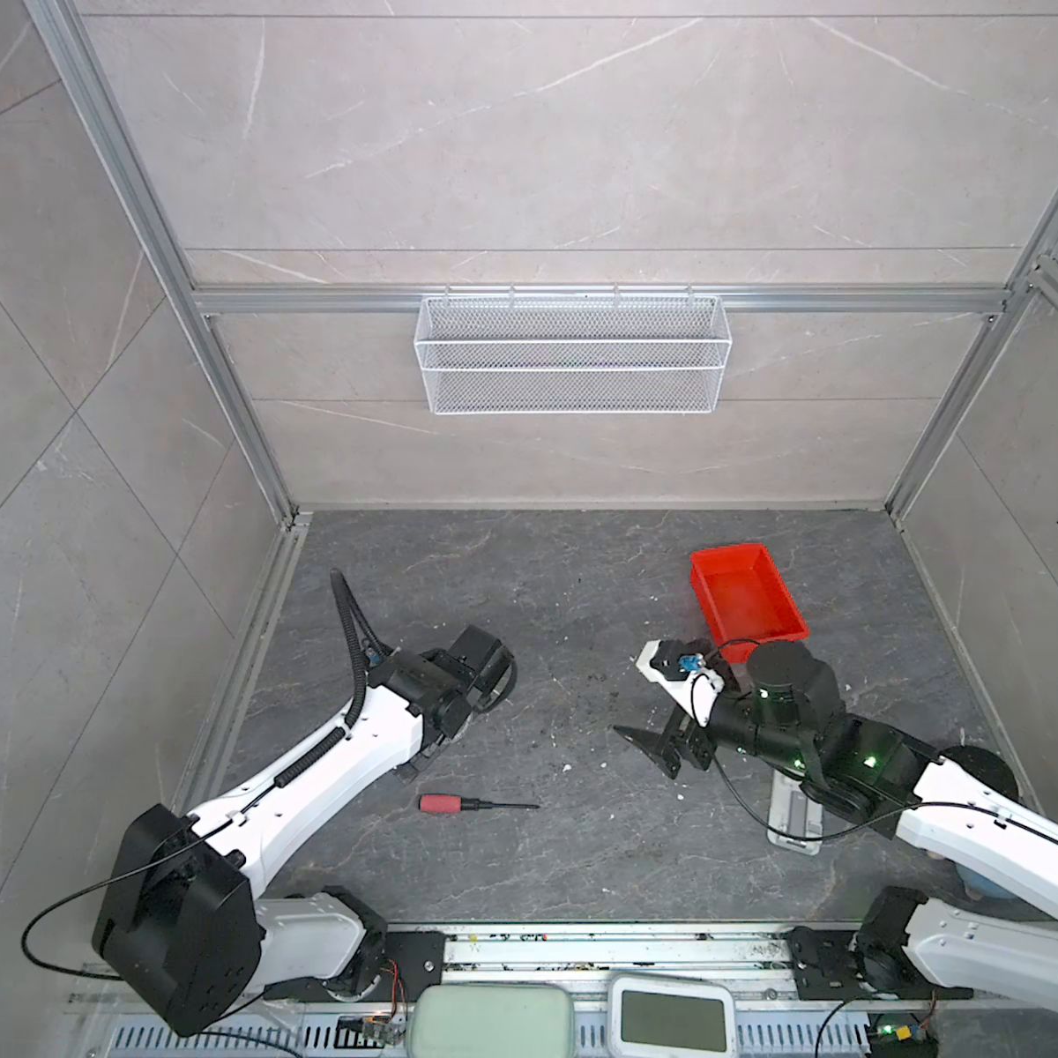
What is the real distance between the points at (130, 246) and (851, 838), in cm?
122.7
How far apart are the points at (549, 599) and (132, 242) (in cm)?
77.0
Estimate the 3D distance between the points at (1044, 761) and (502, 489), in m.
0.97
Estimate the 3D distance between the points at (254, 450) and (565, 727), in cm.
71.9
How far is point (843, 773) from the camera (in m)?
0.53
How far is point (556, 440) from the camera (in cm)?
115.7
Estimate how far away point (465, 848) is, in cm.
83.8
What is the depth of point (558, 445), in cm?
116.9
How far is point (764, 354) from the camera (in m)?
1.03
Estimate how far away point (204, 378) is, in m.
1.01
